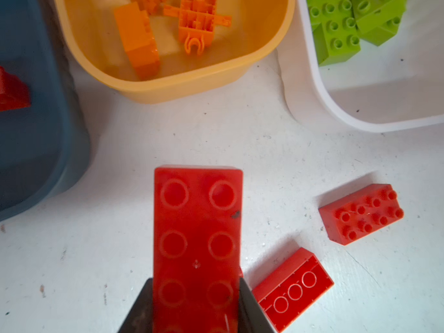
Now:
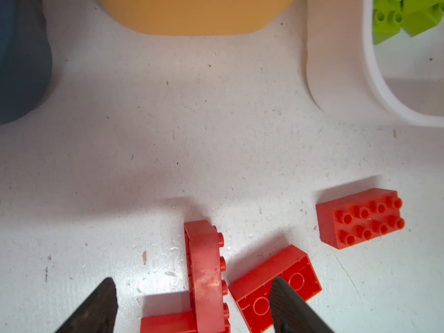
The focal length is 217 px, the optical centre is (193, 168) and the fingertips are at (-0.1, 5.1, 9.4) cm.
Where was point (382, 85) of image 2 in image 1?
[337, 110]
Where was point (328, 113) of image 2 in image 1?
[312, 129]
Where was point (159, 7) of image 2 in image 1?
[158, 92]
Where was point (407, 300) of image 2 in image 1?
[432, 285]
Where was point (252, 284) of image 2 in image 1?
[270, 286]
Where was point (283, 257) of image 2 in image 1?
[294, 259]
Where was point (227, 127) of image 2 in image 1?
[227, 158]
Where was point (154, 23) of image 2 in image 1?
[156, 98]
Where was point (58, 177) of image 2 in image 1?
[104, 222]
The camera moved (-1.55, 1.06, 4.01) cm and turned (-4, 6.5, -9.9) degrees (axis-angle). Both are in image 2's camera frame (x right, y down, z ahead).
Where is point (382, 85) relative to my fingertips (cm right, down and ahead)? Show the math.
Same point in image 1: (337, 110)
Lens distortion: small
Without the rotation = (337, 110) rotated by (4, -6.5, 9.9) degrees = (314, 121)
Shift in x = 314 − 382 = -68 px
Pixels from centre = 314 − 193 = 121 px
Depth = (focal length × move right − pixels from centre × move ahead) / shift = (217 × (-1.55) − 121 × 4.01) / (-68) = (-336.35 − 485.21) / (-68) = -821.56 / (-68) = 12.1 cm
Right of the camera ≈ 10.5 cm
Down from the camera ≈ -4.3 cm
From the fingertips = (right, down, depth) − fingertips = (10.5, -4.3, 12.1) − (-0.1, 5.1, 9.4) = (10.6, -9.4, 2.7) cm
Would closing now pinch that exact spot? no
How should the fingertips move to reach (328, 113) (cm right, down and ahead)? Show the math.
Same point in image 1: (312, 129)
Lens distortion: small
Without the rotation = (312, 129) rotated by (4, -6.5, 9.9) degrees = (289, 134)
Shift in x = 289 − 328 = -39 px
Pixels from centre = 289 − 193 = 96 px
Depth = (focal length × move right − pixels from centre × move ahead) / shift = (217 × (-1.55) − 96 × 4.01) / (-39) = (-336.35 − 384.96) / (-39) = -721.31 / (-39) = 18.5 cm
Right of the camera ≈ 11.6 cm
Down from the camera ≈ -4.3 cm
From the fingertips = (right, down, depth) − fingertips = (11.6, -4.3, 18.5) − (-0.1, 5.1, 9.4) = (11.7, -9.4, 9.1) cm
Would closing now pinch that exact spot? no
